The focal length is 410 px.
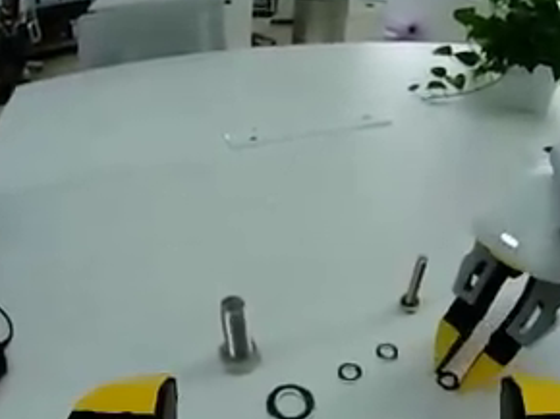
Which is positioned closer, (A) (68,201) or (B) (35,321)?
(B) (35,321)

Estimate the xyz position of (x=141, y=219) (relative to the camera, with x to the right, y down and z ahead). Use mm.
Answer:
(-164, 12, 467)

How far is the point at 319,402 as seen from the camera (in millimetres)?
284

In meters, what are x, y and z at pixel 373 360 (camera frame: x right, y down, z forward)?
(0.075, 0.125, 0.315)

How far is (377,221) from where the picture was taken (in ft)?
1.544

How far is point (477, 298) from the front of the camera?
0.268m

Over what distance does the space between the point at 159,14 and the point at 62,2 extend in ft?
13.041

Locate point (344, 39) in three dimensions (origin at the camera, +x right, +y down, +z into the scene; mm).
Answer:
(498, -1375, 3078)

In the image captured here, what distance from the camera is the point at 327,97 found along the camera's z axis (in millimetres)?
806

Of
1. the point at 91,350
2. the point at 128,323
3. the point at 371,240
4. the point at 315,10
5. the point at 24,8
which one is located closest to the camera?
the point at 91,350

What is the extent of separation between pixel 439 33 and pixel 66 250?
3.535m

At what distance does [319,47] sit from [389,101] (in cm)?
48.6

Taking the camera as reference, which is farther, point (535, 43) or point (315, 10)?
point (315, 10)

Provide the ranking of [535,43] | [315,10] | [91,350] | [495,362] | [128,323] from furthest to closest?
[315,10] > [535,43] > [128,323] > [91,350] > [495,362]

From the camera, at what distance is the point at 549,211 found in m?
0.178

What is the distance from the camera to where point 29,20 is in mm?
3642

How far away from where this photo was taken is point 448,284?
38.3 cm

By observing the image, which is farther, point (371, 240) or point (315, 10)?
point (315, 10)

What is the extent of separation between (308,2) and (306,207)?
3.358 m

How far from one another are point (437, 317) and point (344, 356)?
0.099m

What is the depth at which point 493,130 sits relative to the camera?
720mm

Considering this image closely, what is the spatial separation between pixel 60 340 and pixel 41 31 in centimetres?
492.1

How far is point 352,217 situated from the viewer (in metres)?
0.476
